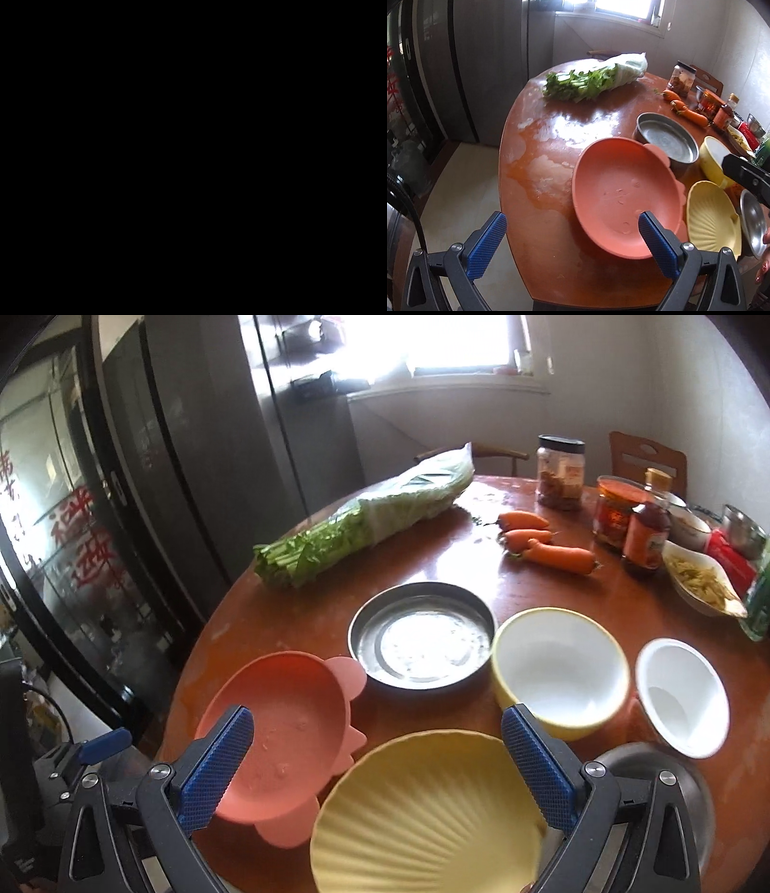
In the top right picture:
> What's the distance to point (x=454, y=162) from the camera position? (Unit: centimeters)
103.4cm or so.
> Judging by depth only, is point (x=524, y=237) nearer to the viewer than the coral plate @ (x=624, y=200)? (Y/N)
Y
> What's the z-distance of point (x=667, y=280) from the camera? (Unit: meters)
0.117m from the camera.
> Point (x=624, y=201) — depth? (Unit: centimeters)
Point (x=624, y=201) sits about 18.0cm away.
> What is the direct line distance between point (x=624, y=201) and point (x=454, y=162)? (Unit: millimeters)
About 1377mm.
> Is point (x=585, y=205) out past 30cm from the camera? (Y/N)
N
